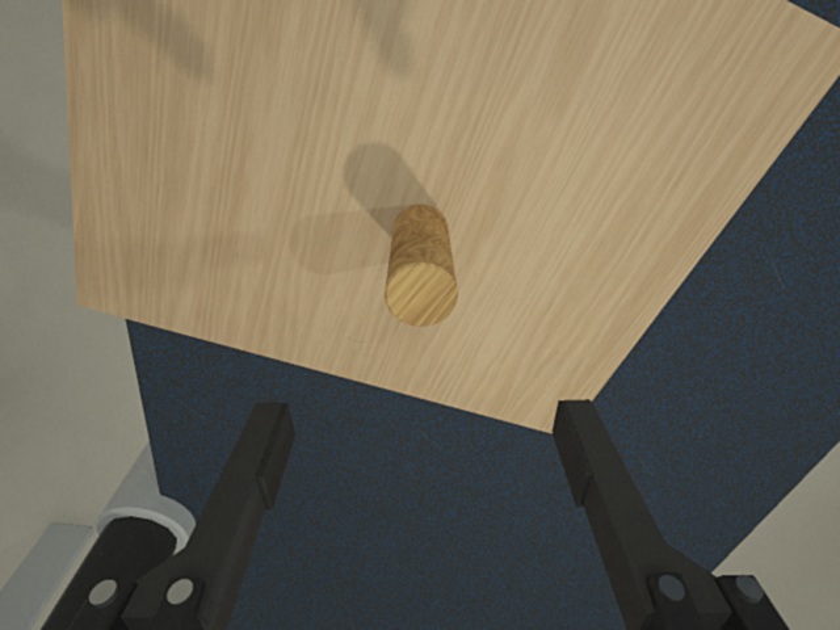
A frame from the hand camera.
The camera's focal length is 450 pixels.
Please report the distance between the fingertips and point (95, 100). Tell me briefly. Distance from the fingertips to point (95, 100): 272 mm.
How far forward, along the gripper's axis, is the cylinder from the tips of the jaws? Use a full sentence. The remaining forward travel before the fingers are even with the cylinder is 95 mm.
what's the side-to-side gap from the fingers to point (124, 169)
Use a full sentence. The arm's lateral step to align the jaws with point (124, 169) is 185 mm left.
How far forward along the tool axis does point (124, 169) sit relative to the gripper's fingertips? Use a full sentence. The forward offset of point (124, 169) from the gripper's fingertips along the gripper's axis is 185 mm.
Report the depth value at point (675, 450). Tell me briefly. Point (675, 450) appears at a camera distance of 418 mm.
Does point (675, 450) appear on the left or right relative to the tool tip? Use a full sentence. From the hand's current position, point (675, 450) is to the right.
